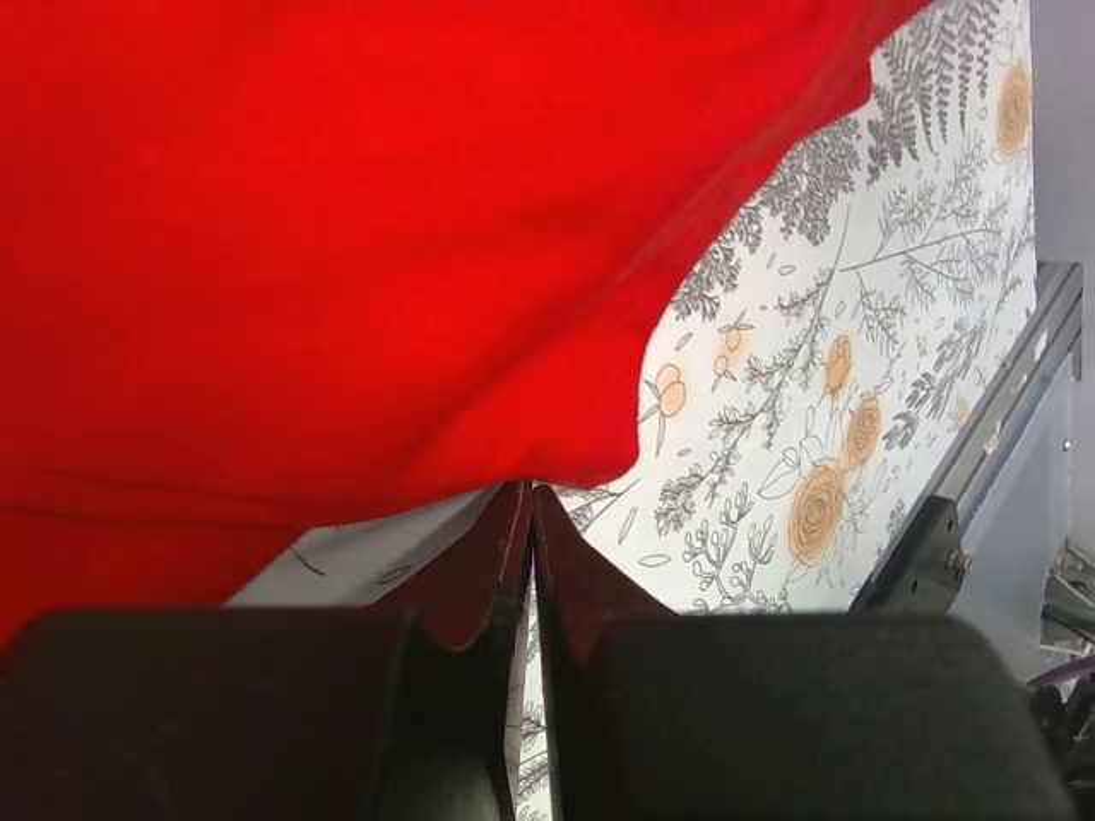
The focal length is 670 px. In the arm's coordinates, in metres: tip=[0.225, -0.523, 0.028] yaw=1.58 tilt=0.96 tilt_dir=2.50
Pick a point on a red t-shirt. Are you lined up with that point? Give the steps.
Red t-shirt: at (344, 260)
Where the gripper would land if lowered vertically: (506, 490)
Error right in the image ≈ -0.051 m
Error up in the image ≈ 0.048 m
Image right, in the arm's axes = (cos(yaw), sin(yaw)) = (cos(1.58), sin(1.58)) = (-0.009, 1.000)
Image up, in the arm's axes = (-sin(yaw), cos(yaw)) = (-1.000, -0.009)
Move = error right * image right + error up * image up = -0.051 * (-0.009, 1.000) + 0.048 * (-1.000, -0.009) = (-0.048, -0.051) m
New position = tip + move = (0.225, -0.523) + (-0.048, -0.051) = (0.177, -0.574) m
Distance to move = sqrt((-0.048)^2 + (-0.051)^2) = 0.070 m
Lined up (within 0.02 m)? 0.070 >= 0.02, so no
